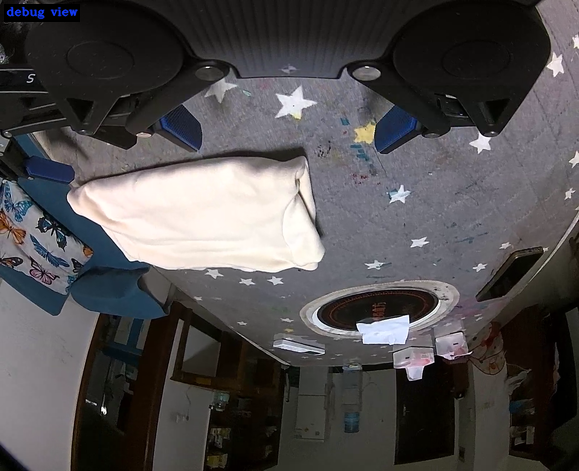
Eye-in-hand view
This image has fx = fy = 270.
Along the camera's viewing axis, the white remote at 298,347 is 634 millimetres out.
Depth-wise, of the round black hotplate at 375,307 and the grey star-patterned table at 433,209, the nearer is the grey star-patterned table.
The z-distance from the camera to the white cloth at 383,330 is 531 millimetres.
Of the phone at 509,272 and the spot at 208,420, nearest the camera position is the phone at 509,272.
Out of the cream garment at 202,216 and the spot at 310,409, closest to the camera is the cream garment at 202,216.
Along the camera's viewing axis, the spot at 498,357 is 2473 millimetres out.
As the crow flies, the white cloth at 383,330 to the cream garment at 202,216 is 482 millimetres.
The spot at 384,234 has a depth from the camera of 278 millimetres.
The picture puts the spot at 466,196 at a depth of 223 millimetres.
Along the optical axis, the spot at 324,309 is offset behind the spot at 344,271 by 115 millimetres.
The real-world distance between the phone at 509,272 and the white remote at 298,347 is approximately 520 millimetres.
